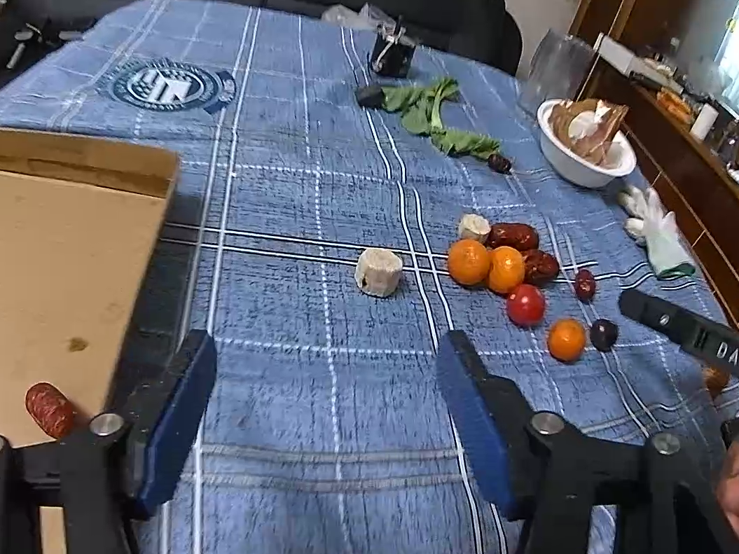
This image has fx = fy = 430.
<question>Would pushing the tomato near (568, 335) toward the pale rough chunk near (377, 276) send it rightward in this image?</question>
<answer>No</answer>
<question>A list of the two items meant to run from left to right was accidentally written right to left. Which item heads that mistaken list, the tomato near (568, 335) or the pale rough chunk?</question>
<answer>The tomato</answer>
